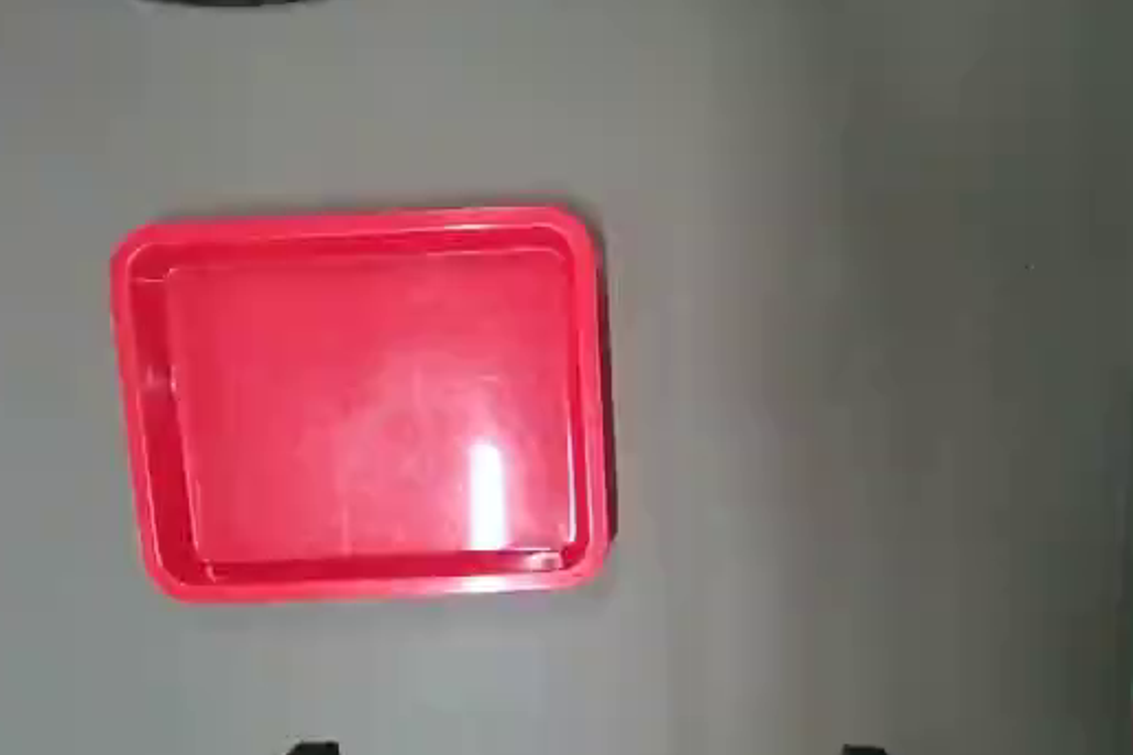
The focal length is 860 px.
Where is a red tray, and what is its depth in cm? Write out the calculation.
Pixel: (366, 392)
Opposite edges: (127, 416), (602, 394)
Size in pixels = sqrt((602 - 127)^2 + (416 - 394)^2) = 476 px
Real size: about 32.7 cm
Distance from the camera = focal length * real size / size in pixels = 860 * 32.7 / 476 = 59.1 cm
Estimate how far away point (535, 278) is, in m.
0.601
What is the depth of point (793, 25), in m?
0.580
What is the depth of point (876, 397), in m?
0.613
